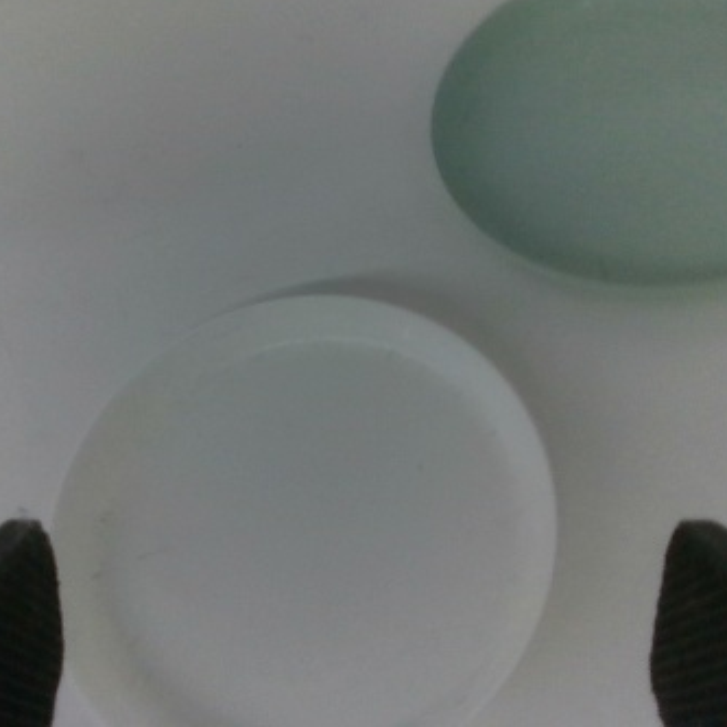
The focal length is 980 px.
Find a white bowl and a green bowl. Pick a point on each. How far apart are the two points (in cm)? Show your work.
White bowl: at (308, 514), depth ≈ 36.5 cm
Green bowl: at (671, 110), depth ≈ 42.2 cm
Offset across the image ≈ 22.5 cm
Depth offset = 42.2 − 36.5 = 5.7 cm
Straight-line distance = √(offset across the image² + depth offset²) = √(22.5² + 5.7²) = 23.2 cm
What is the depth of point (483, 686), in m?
0.314
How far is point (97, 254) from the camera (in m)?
0.457
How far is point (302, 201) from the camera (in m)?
0.445
